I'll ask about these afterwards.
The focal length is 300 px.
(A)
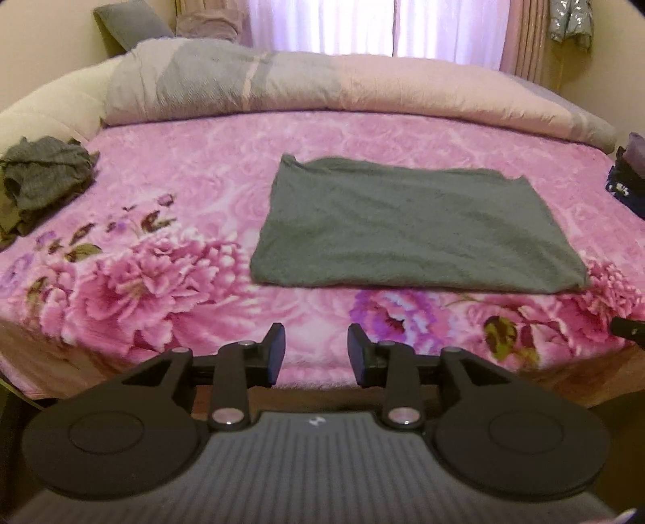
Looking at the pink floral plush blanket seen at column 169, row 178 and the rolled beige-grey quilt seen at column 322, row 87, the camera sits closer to the pink floral plush blanket.
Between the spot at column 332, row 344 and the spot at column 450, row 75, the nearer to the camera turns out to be the spot at column 332, row 344.
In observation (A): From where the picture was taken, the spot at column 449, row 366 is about 8.4 centimeters away.
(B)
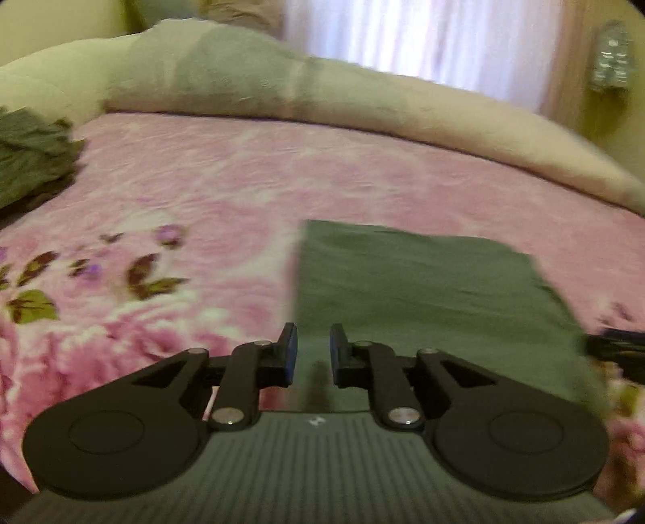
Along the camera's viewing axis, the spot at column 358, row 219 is 35.1 centimeters out.
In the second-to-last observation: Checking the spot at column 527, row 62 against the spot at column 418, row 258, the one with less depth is the spot at column 418, row 258.
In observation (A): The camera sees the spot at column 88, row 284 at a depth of 32.0 centimeters.
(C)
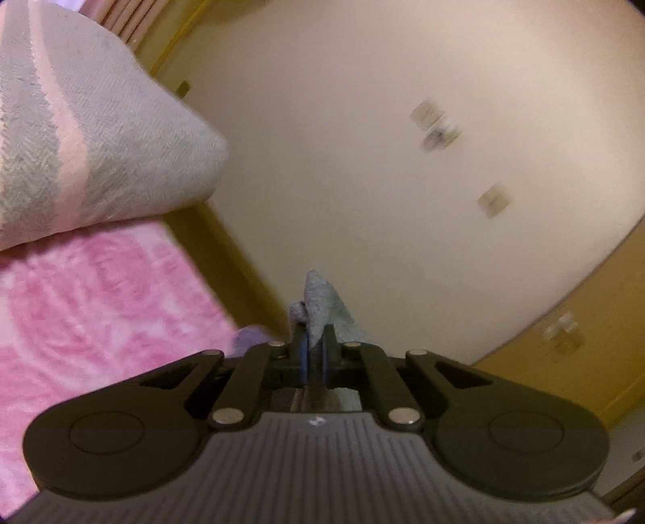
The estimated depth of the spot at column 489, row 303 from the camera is 114.9 centimeters.
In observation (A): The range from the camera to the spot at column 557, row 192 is 48.8 centimeters.
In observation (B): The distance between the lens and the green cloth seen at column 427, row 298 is 25.8 centimeters.
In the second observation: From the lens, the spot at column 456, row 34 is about 115.8 centimeters away.
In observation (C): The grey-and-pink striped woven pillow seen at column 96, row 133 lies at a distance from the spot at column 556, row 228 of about 146.2 centimeters.
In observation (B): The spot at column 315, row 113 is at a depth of 59.8 centimeters.
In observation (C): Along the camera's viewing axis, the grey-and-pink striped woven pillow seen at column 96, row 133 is 25.7 centimeters out.
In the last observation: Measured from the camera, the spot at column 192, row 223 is 140.2 centimeters away.
